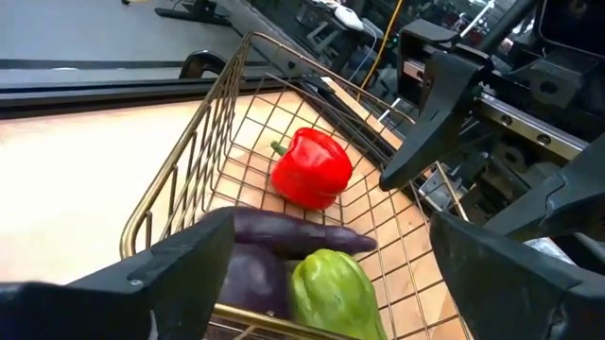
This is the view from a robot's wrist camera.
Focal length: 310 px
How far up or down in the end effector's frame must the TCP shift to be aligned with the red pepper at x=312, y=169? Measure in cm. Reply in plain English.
The up/down offset of the red pepper at x=312, y=169 from the tool axis, in the gripper frame, is 4.3 centimetres down.

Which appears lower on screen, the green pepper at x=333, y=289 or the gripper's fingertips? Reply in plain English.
In the picture, the green pepper at x=333, y=289 appears lower than the gripper's fingertips.

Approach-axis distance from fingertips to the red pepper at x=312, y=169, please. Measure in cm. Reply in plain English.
18.7 centimetres along the approach axis.

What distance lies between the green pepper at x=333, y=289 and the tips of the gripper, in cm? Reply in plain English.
Roughly 12.6 centimetres.

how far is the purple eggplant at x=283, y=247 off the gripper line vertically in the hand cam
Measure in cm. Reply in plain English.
8.0 centimetres down in the wrist view.

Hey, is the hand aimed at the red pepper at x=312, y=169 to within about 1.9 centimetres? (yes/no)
No.

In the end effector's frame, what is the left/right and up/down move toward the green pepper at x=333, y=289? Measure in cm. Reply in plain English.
It's 0.9 centimetres right and 9.7 centimetres down in the gripper's frame.

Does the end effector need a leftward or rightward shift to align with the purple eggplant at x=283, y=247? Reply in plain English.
Should be left.

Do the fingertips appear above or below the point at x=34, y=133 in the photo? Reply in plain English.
The fingertips appear below the point at x=34, y=133 in the photo.

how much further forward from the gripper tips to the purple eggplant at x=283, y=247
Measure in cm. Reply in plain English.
I'd say 10.7 centimetres.

